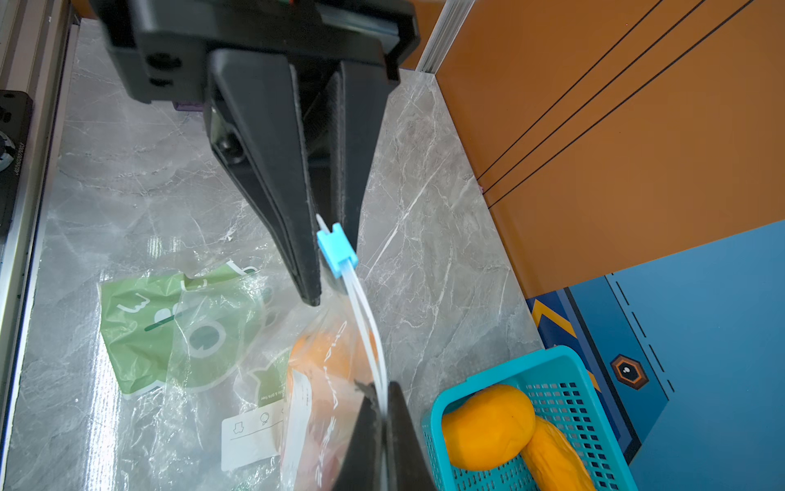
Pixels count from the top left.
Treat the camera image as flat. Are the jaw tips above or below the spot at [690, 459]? In the camera image, the jaw tips are above the spot at [690, 459].
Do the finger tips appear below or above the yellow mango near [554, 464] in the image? In the image, the finger tips are above the yellow mango near [554, 464].
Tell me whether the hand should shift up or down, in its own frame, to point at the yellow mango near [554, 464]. It's down in the gripper's frame.
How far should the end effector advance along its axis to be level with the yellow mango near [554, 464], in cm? About 14.2 cm.
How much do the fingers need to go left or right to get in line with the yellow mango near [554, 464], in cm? Roughly 22.5 cm right.
